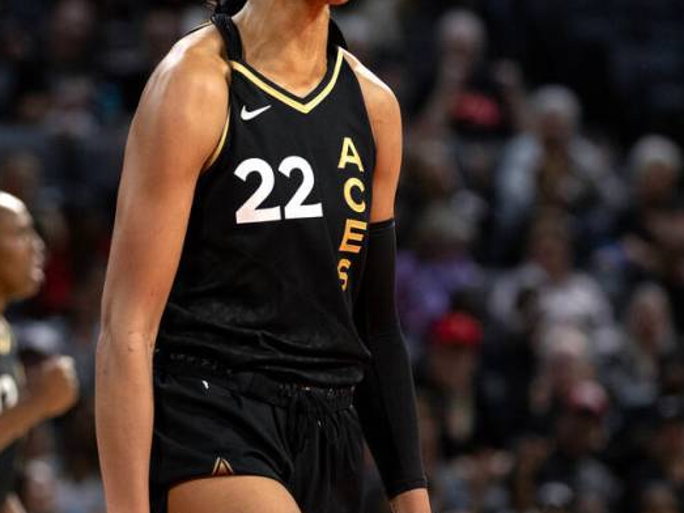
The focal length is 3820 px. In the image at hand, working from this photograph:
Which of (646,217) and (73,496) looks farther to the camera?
(646,217)

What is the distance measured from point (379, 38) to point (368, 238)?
17.0 meters

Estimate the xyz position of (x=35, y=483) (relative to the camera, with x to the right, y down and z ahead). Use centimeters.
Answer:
(-135, 100, 1687)

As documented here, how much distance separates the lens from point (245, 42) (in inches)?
300

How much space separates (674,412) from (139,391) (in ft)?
41.4

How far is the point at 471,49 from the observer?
24.0m

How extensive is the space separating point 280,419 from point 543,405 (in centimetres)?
1290

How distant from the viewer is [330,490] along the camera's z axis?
7391mm

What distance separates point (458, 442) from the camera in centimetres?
1958

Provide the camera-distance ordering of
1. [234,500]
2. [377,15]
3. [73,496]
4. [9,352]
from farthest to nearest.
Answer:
[377,15]
[73,496]
[9,352]
[234,500]

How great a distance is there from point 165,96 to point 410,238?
47.4ft

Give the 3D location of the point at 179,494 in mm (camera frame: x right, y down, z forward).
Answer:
(-299, 437, 7041)

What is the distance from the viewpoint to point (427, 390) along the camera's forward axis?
65.4 ft

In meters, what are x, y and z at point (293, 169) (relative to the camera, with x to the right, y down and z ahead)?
(-0.09, -0.17, 7.37)

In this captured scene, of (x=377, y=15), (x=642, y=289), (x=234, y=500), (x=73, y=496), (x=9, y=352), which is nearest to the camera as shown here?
(x=234, y=500)

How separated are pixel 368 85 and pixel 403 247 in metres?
13.7

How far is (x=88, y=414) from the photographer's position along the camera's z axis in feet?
59.4

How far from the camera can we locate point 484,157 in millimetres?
23116

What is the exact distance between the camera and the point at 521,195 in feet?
74.7

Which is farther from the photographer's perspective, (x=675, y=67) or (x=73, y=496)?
(x=675, y=67)

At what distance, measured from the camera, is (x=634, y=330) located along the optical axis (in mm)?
21370

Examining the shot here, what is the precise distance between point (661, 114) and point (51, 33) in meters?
4.12

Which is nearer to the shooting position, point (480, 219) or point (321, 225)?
point (321, 225)
